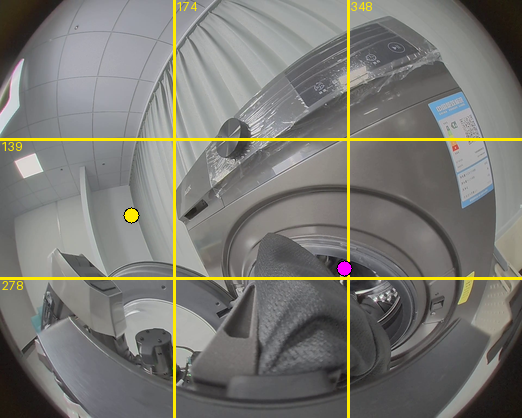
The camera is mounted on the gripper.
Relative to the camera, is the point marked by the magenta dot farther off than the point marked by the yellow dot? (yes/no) no
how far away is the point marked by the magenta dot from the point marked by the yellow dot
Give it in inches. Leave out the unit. 177.5
